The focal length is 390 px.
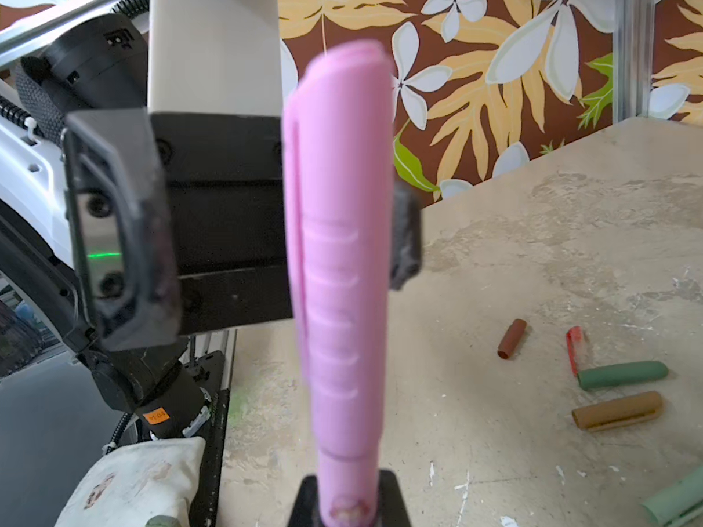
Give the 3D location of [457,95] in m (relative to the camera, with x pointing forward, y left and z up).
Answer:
(0.640, -0.168, 0.249)

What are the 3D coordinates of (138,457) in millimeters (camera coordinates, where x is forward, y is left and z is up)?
(361, 205, -174)

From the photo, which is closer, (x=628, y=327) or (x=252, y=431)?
(x=628, y=327)

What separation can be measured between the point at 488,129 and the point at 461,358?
0.436 m

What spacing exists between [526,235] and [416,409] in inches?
10.64

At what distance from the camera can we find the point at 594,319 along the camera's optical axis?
1.197ft

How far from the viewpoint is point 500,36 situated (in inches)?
24.30

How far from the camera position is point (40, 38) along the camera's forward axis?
0.481m

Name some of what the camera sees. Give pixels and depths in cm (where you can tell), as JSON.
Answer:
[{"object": "brown cap", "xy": [615, 411], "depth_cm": 28.2}, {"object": "pale green cap", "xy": [692, 491], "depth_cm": 23.1}, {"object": "pink pen", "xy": [339, 291]}, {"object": "dark green cap", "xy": [622, 374], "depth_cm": 30.3}]

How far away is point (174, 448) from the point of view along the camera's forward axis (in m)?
0.363

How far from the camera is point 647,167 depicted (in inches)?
20.90

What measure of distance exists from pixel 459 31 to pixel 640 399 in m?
0.523

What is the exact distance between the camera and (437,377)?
1.221 ft

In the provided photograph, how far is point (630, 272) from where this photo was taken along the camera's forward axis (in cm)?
39.5

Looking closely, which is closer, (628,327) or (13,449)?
(628,327)

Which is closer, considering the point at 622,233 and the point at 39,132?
the point at 39,132

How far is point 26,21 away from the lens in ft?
1.572

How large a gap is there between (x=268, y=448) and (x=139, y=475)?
11.4 cm
